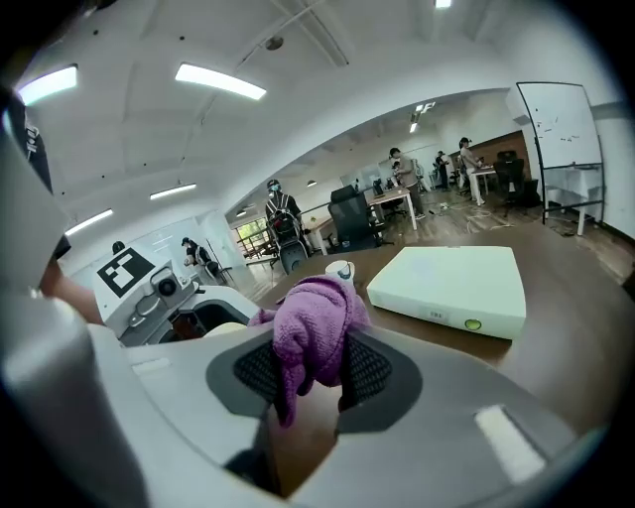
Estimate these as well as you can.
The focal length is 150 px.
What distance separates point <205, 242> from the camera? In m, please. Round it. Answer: 4.4
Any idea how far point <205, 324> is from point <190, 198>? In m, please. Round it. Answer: 5.6
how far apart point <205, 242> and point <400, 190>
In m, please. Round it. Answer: 5.8
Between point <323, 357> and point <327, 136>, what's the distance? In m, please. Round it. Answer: 3.2
